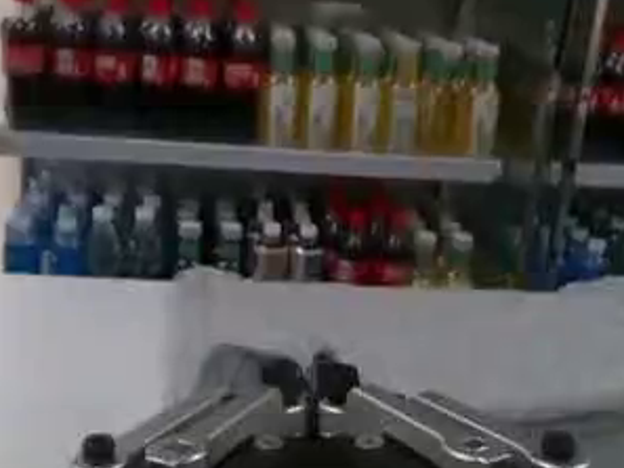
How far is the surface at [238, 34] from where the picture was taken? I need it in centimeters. 113.6 cm.
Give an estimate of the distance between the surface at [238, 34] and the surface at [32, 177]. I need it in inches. 22.1 in.
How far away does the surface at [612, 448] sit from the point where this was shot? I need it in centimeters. 32.9 cm.
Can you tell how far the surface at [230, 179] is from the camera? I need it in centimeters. 139.6 cm.
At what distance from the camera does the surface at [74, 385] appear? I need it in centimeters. 33.0 cm.
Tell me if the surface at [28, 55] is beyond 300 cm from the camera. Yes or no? No.
